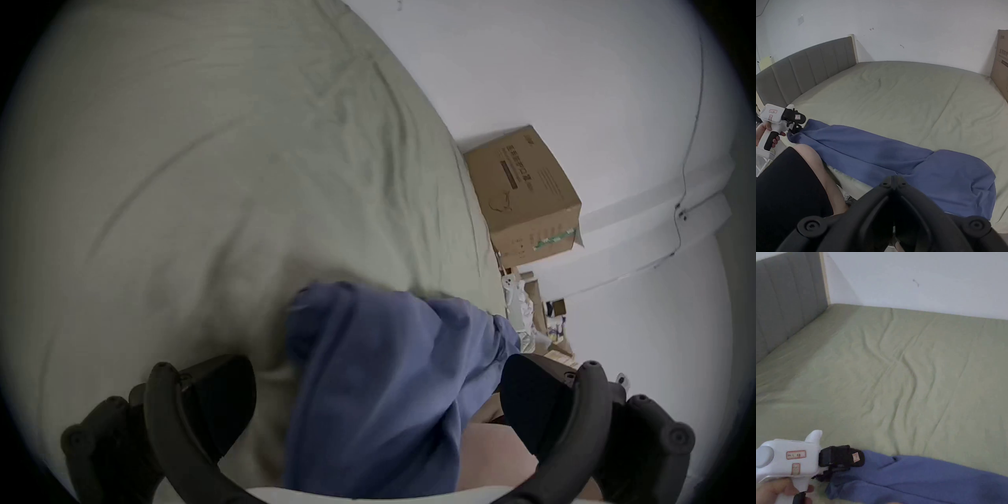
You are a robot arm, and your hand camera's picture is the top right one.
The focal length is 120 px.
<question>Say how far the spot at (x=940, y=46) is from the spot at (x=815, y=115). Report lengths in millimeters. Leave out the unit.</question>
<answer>1163</answer>
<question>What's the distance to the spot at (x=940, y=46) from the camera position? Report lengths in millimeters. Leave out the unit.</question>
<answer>863</answer>
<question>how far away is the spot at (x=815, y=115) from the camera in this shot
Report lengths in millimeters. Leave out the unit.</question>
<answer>541</answer>
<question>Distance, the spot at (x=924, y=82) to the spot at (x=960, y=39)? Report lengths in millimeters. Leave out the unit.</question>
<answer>682</answer>
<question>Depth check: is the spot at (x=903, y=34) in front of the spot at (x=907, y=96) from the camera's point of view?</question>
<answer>No</answer>
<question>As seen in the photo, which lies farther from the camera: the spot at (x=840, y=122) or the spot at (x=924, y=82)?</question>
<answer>spot at (x=924, y=82)</answer>
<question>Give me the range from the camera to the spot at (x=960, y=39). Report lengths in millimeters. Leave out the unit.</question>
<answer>721</answer>
